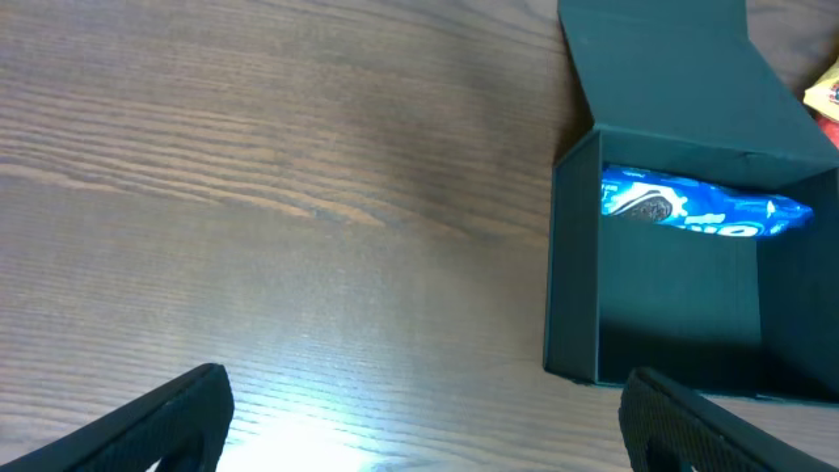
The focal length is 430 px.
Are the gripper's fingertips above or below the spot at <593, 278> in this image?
below
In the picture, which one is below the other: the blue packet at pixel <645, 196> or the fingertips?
the fingertips
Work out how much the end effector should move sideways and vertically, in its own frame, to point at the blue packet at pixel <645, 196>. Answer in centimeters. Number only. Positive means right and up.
[17.7, -4.6]
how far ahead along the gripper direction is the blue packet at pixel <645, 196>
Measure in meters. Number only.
0.245
